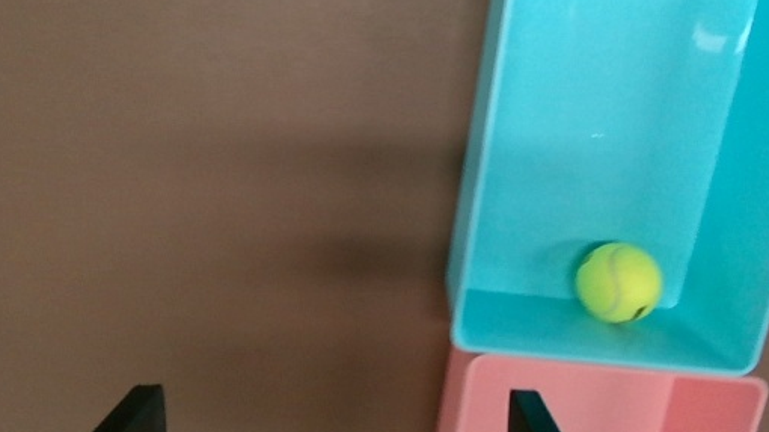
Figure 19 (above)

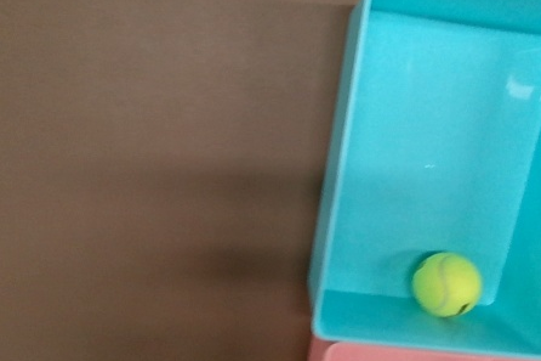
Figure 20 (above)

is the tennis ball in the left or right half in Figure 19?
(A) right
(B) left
(A) right
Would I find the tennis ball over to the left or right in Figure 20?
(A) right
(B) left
(A) right
